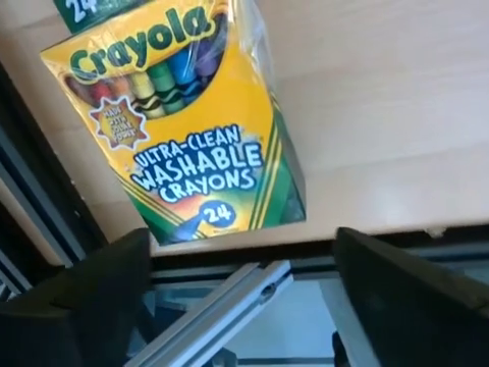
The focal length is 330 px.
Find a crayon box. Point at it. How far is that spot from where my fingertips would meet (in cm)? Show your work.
Where the fingertips would meet: pixel (237, 244), depth ≈ 11.0 cm
Crayon box: pixel (184, 121), depth ≈ 12.3 cm
Forward = object depth − fingertip depth = 12.3 − 11.0 = 1.3 cm
Right of the fingertips ≈ -1.8 cm
Down from the fingertips ≈ -4.3 cm
Distance = √(forward² + right² + down²) = √(1.3² + (-1.8)² + (-4.3)²) = 4.8 cm
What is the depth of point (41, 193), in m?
0.182
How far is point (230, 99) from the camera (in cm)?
11.6
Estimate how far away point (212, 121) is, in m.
0.121
